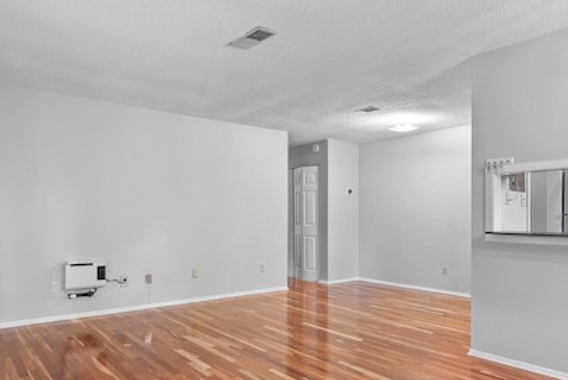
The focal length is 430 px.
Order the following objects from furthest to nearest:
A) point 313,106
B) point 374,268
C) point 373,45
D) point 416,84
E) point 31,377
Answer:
point 374,268 → point 313,106 → point 416,84 → point 373,45 → point 31,377

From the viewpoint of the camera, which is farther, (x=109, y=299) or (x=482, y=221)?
(x=109, y=299)

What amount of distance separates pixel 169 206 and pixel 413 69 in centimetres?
334

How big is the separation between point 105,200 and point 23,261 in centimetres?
107

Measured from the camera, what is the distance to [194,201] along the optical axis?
582cm

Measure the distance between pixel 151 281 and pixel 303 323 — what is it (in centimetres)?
204

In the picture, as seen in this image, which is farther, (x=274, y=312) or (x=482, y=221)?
(x=274, y=312)

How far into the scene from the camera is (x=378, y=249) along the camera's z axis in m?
7.42

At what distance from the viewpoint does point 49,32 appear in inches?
128

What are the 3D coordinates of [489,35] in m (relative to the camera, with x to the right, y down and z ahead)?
(1.50, -1.12, 3.27)

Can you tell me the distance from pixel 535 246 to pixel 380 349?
4.79ft

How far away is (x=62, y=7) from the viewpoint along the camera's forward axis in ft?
9.41

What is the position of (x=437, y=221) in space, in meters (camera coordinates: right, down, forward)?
(2.33, 0.49, 6.57)

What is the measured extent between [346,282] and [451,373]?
4268 millimetres

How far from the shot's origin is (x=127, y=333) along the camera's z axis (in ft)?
13.5

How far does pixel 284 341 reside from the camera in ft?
12.7

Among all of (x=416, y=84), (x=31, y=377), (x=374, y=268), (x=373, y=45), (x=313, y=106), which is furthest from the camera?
(x=374, y=268)

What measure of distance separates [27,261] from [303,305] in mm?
3226

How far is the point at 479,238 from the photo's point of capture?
11.7 feet

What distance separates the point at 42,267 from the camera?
456 centimetres

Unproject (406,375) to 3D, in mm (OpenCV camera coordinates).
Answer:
(882, 1330, 3037)

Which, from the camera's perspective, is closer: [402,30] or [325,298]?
[402,30]

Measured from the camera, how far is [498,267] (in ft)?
11.2
